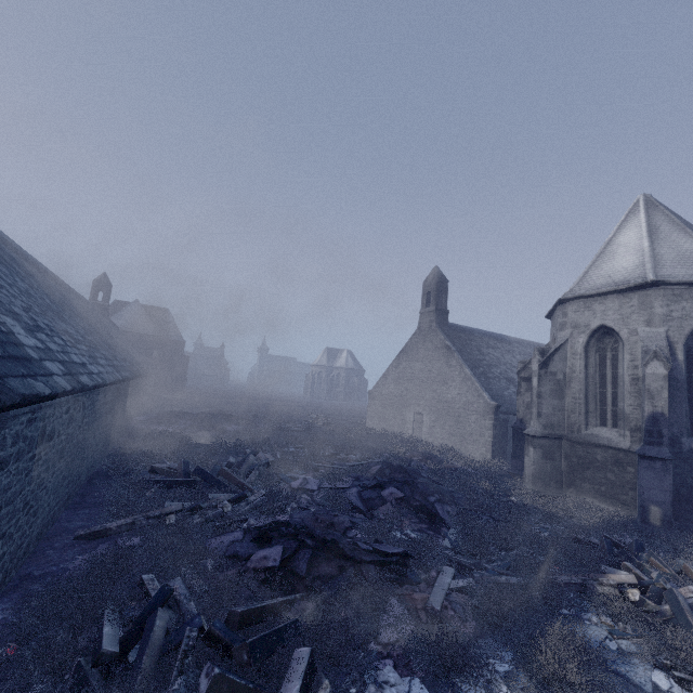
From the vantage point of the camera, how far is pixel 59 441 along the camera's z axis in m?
6.54

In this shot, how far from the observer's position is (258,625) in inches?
176

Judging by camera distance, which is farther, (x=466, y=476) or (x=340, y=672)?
(x=466, y=476)

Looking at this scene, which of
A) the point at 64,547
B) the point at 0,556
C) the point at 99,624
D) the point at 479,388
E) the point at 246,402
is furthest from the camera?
the point at 246,402

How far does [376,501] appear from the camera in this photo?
31.0 feet

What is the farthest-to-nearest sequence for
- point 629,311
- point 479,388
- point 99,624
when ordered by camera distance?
point 479,388 > point 629,311 > point 99,624

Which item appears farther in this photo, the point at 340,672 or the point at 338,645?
the point at 338,645

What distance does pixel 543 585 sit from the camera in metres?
6.14

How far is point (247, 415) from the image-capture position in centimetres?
2822

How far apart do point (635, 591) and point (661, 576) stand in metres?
0.81

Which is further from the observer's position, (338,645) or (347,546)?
(347,546)

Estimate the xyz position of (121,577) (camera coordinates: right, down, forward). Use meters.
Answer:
(-3.30, 3.39, 5.08)

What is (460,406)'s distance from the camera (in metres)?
21.5

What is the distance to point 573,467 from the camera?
480 inches

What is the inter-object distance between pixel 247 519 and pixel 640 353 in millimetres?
12650

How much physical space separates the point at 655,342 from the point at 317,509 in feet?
36.4

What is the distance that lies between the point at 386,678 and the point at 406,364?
937 inches

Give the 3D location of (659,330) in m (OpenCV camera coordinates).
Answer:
(9.76, -0.49, 10.79)

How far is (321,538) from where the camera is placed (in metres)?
5.96

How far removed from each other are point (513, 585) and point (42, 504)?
327 inches

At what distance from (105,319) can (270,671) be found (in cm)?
3723

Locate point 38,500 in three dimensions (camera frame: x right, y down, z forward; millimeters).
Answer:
(-5244, 2627, 5898)

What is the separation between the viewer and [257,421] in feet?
88.0
